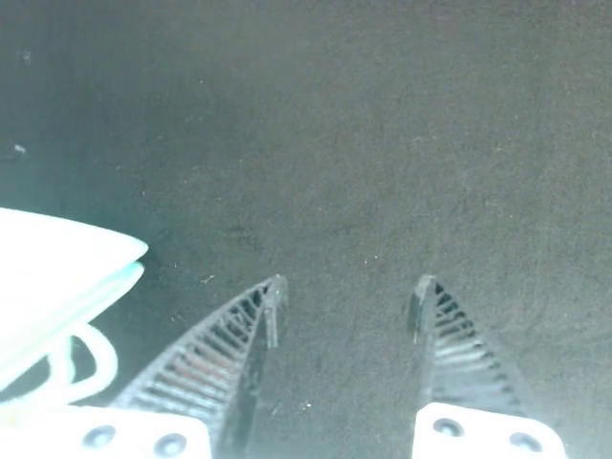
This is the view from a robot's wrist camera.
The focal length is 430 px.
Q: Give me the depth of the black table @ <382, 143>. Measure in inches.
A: Roughly 10.2 in.
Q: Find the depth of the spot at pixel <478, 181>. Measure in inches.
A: Depth: 10.1 in.
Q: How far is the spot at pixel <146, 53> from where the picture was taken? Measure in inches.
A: The depth is 10.3 in.
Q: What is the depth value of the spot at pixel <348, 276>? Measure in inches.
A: Approximately 10.2 in.
